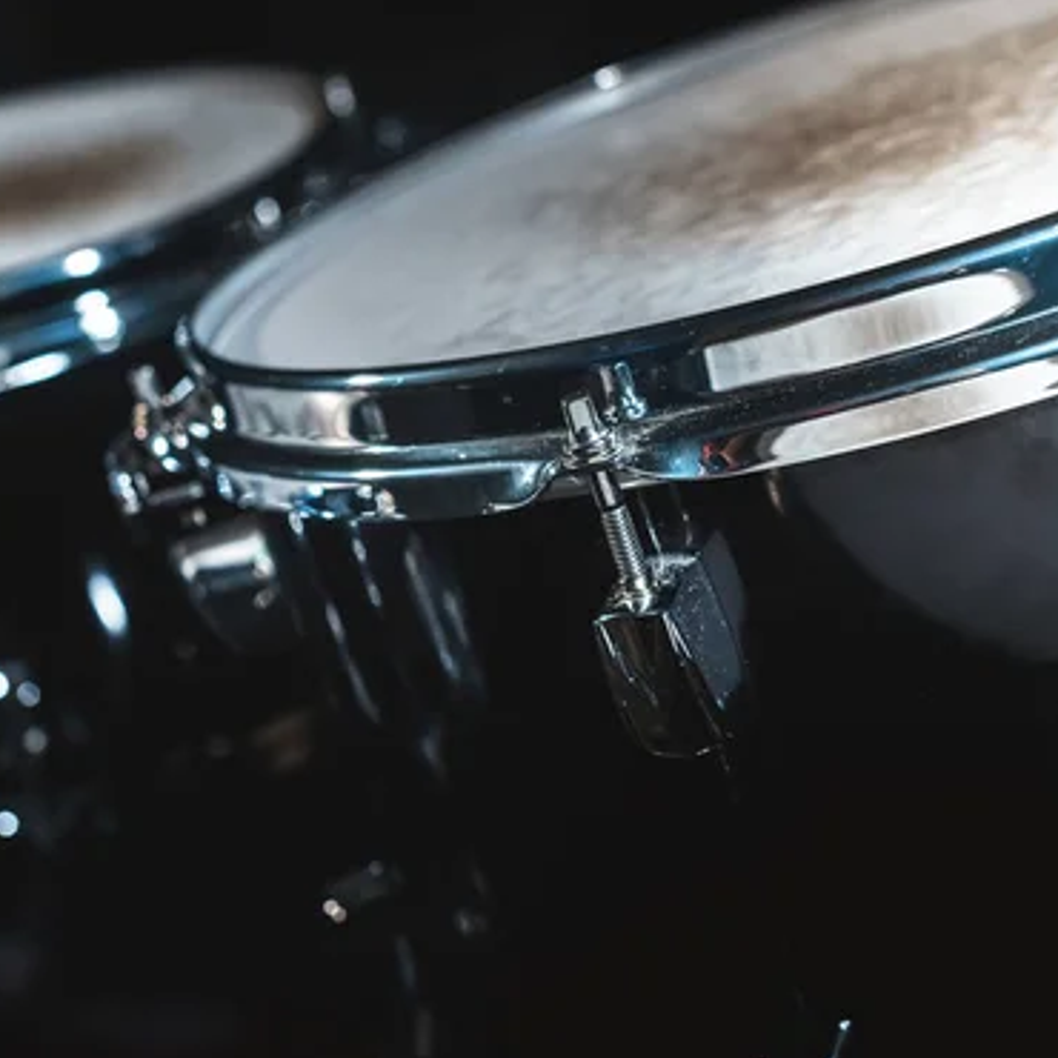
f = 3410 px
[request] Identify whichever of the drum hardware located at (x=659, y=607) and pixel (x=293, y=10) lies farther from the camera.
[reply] Pixel (x=293, y=10)
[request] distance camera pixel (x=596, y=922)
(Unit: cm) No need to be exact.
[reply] 90 centimetres
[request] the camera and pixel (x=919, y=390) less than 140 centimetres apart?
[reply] Yes
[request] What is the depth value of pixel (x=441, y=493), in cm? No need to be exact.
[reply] 85 centimetres
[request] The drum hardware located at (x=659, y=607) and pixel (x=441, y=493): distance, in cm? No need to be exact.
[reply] 7 centimetres
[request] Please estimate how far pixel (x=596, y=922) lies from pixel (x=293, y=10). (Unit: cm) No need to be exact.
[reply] 64 centimetres
